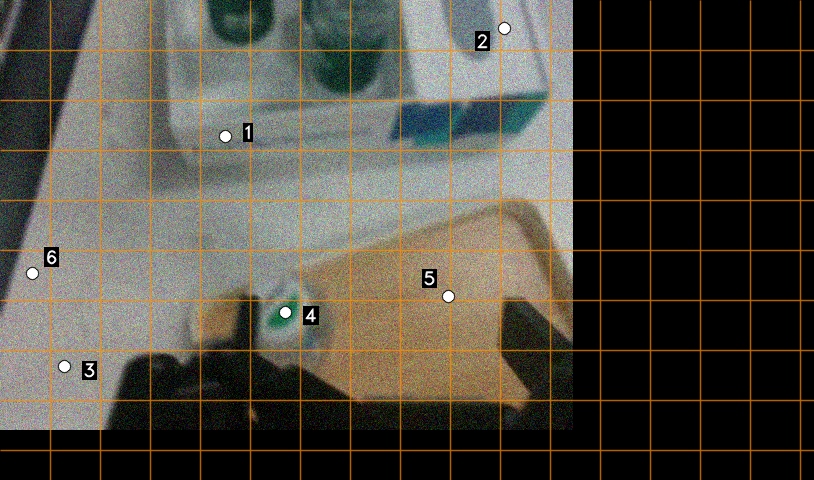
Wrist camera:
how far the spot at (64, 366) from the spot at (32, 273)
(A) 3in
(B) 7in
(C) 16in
(A)
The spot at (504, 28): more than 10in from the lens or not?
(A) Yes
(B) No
(A)
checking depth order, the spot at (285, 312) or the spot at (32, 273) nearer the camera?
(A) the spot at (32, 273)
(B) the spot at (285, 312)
(B)
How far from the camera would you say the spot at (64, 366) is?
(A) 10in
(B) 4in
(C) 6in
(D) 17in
(D)
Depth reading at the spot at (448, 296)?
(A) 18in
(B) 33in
(A)
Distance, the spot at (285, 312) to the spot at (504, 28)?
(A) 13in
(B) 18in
(A)
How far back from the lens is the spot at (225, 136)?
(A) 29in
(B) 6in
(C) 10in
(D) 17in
(D)
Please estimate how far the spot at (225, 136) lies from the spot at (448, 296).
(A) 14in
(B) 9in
(B)
